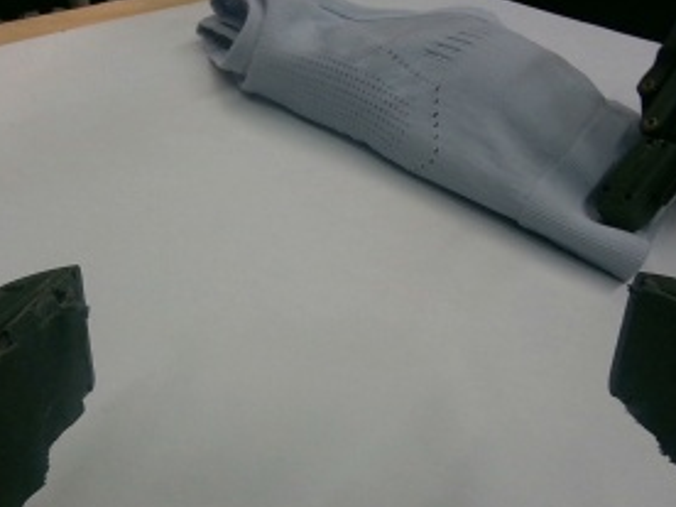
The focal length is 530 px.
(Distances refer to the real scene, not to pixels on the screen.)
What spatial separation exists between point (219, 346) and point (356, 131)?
0.513 ft

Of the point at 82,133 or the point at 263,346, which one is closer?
the point at 263,346

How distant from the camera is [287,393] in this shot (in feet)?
0.580

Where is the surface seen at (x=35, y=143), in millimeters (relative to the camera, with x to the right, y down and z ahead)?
(-160, -58, 271)

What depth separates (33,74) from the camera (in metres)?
0.329

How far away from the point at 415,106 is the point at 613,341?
0.469 ft

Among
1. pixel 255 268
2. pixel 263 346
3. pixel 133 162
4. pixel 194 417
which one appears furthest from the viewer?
pixel 133 162

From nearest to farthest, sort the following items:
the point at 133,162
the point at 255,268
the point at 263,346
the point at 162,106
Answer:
1. the point at 263,346
2. the point at 255,268
3. the point at 133,162
4. the point at 162,106

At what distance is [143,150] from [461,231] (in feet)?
0.555

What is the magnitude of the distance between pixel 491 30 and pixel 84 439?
26.7cm

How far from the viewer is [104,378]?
0.171m

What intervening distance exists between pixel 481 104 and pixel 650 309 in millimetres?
201

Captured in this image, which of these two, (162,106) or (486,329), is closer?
(486,329)

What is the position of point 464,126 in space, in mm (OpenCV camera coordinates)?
(61, -62, 266)

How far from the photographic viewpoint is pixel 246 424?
0.542 feet

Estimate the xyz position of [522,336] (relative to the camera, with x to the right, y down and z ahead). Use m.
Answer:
(0.071, 0.032, 0.211)

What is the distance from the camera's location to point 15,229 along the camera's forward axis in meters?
0.220

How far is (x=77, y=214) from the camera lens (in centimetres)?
23.1

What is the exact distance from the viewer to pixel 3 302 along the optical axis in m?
0.074

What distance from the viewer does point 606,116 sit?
0.262m

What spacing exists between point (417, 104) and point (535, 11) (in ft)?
1.222

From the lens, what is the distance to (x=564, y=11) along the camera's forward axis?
596 mm

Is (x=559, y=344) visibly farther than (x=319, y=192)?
No
